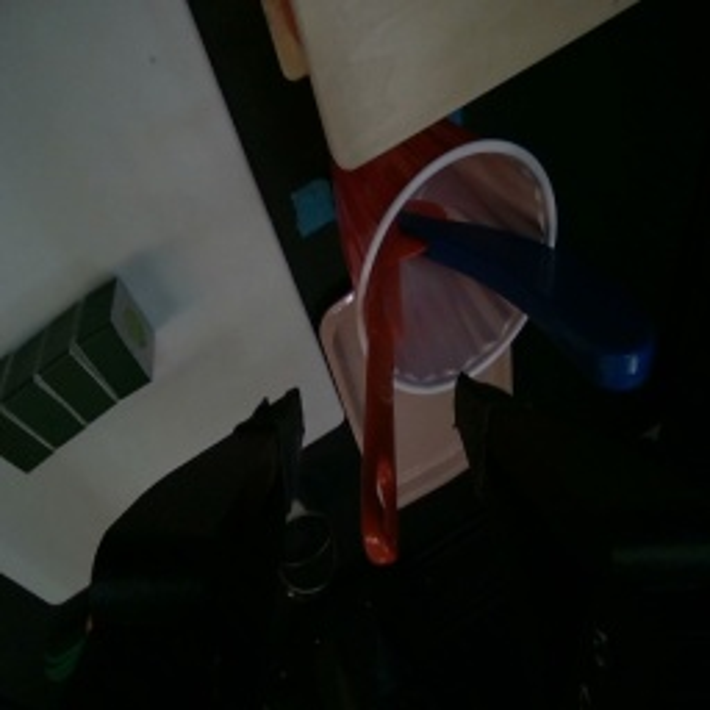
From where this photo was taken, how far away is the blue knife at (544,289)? Roughly 19.2 centimeters from the viewpoint.
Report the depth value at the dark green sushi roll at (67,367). 23.7 centimeters, roughly.
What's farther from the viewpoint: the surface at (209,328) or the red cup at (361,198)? The surface at (209,328), by depth.
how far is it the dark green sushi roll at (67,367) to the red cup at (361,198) ~17.6 centimeters
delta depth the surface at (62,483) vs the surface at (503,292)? Around 10.7 centimeters, I think.
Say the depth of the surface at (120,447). Somewhere near 32.2 centimeters.
